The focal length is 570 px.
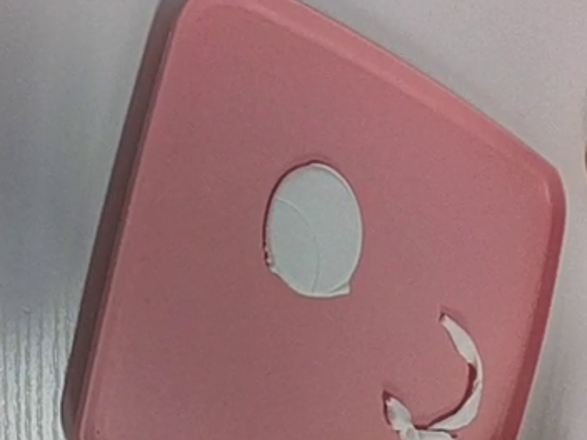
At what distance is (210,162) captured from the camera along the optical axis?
0.226 meters

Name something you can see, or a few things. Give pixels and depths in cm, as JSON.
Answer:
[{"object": "curled scrap strip", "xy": [467, 407], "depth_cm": 33.8}]

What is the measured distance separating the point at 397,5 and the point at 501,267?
17.3 cm

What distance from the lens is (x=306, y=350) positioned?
10.17 inches

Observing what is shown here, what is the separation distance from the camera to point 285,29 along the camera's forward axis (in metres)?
0.246

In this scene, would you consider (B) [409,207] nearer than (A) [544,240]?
Yes

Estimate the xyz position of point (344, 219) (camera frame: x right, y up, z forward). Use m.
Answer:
(0.024, 0.000, 0.266)

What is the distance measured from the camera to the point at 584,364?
1.478 ft

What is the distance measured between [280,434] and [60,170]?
15.5 cm

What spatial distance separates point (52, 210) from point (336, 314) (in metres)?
0.140

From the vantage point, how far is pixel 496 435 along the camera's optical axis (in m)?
0.363

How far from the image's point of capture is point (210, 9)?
223mm

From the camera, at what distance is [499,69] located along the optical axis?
347 mm

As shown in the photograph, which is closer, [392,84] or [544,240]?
[392,84]

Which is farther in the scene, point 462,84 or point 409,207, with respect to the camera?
point 462,84

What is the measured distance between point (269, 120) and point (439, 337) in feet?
0.533

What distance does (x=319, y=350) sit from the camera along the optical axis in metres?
0.263

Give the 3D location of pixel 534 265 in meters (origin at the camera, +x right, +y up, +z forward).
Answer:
(0.171, -0.029, 0.377)
